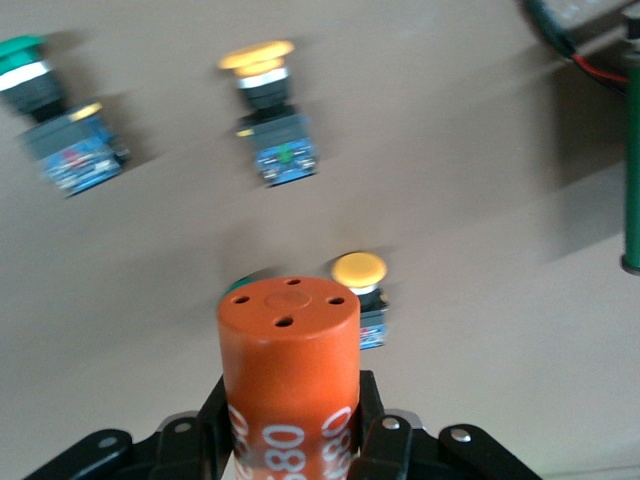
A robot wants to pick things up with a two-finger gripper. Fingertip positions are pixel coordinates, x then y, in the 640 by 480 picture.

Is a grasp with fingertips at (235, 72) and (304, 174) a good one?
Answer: No

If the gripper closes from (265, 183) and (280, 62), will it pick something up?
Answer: No

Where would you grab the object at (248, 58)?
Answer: [[222, 129], [316, 104]]

